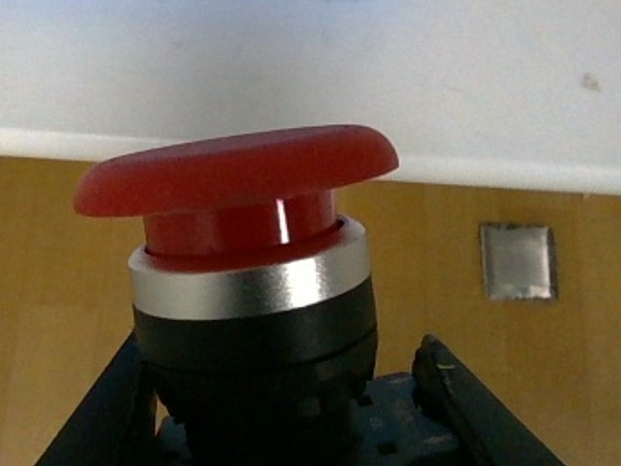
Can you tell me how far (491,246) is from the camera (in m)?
1.27

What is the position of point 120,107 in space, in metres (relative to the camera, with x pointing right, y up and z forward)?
(-0.094, 0.062, 0.345)

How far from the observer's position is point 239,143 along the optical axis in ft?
0.26

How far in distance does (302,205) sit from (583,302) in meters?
1.28

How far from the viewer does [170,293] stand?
0.08 metres

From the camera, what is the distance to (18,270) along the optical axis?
3.781 ft

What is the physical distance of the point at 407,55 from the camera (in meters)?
0.38

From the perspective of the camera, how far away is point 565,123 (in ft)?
1.26

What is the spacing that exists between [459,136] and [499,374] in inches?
36.56

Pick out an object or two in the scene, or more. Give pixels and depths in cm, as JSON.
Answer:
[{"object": "button", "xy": [244, 226], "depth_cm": 7.6}]

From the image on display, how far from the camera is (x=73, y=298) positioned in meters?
1.16

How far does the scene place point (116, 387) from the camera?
81mm

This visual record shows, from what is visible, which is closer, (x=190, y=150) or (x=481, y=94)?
(x=190, y=150)

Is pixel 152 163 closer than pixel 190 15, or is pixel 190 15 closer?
pixel 152 163

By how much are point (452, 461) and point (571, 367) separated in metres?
1.24

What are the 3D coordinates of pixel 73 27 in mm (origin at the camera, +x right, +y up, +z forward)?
(-121, 104, 349)

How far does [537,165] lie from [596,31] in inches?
3.40
